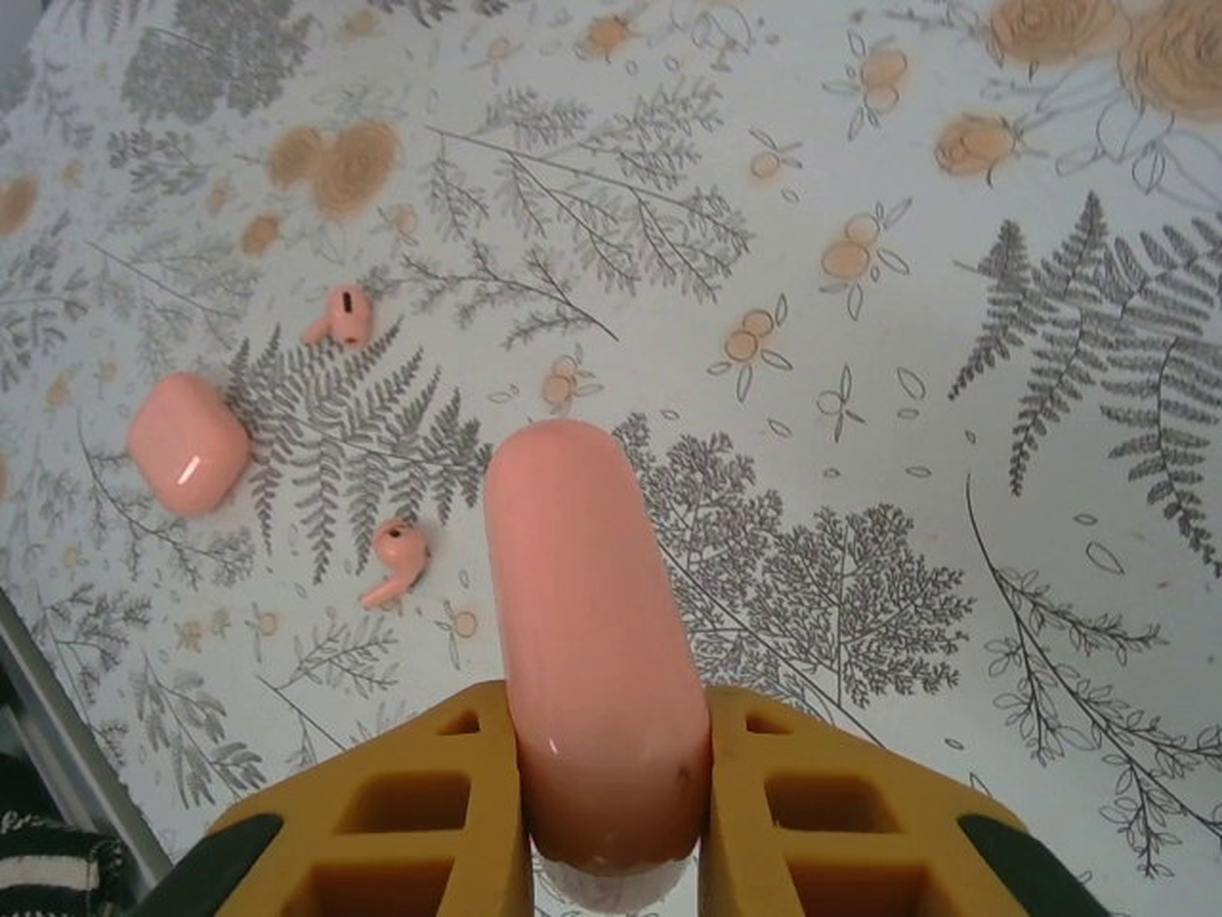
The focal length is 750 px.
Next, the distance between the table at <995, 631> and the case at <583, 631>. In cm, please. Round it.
~13 cm
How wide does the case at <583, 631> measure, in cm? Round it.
~2 cm
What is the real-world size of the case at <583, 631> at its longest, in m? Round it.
~0.05 m
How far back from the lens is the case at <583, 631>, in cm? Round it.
~8 cm
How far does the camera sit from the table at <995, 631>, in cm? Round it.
~17 cm
